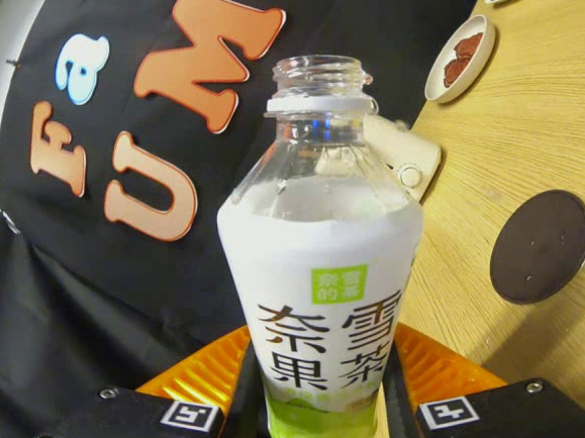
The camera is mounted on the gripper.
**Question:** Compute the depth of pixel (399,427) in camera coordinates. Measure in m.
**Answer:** 0.069 m

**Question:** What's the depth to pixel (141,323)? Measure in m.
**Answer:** 0.882 m

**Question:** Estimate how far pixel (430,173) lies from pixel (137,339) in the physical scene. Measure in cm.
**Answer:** 90.4 cm

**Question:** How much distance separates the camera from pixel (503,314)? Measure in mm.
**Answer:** 174 mm

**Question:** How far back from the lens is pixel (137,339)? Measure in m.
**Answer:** 0.831 m

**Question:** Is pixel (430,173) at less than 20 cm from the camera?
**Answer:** No

